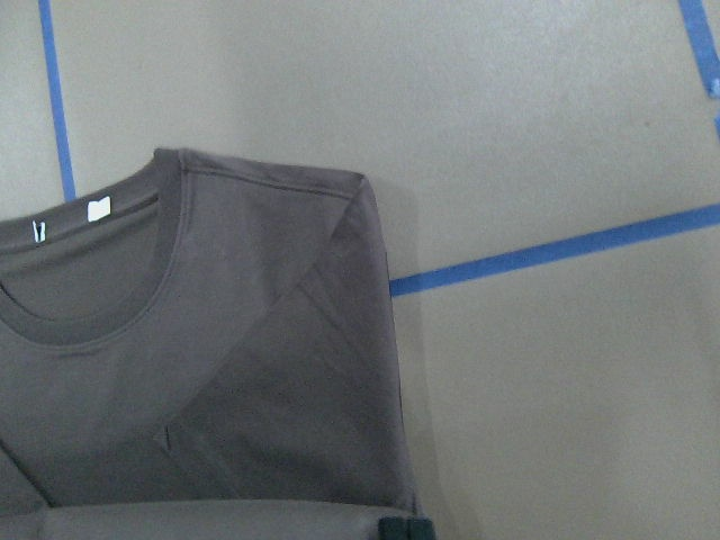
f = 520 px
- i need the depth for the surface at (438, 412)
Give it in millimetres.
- 285 millimetres
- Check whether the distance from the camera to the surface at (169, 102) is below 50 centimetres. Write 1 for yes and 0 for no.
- 1
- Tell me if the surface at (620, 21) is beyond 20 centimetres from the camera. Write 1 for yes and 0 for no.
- 1
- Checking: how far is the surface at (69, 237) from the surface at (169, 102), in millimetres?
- 119 millimetres
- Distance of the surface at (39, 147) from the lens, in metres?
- 0.383 metres
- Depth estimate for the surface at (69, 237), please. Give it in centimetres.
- 36.6 centimetres
